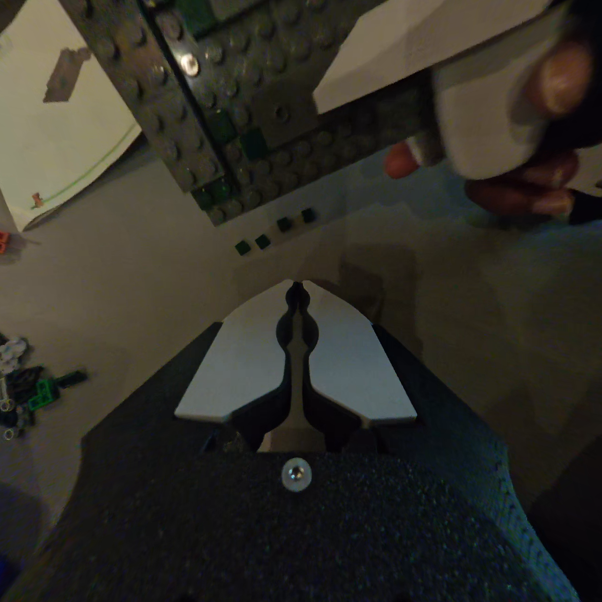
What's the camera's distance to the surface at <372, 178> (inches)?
I'd say 7.0 in.
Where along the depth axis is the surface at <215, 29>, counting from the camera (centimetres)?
Close to 7.2 cm.
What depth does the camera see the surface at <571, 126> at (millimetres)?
Looks like 73 mm.
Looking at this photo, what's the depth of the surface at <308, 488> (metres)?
0.048 m.
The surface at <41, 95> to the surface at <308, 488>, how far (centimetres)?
I get 33.4 cm.
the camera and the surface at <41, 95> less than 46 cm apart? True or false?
true
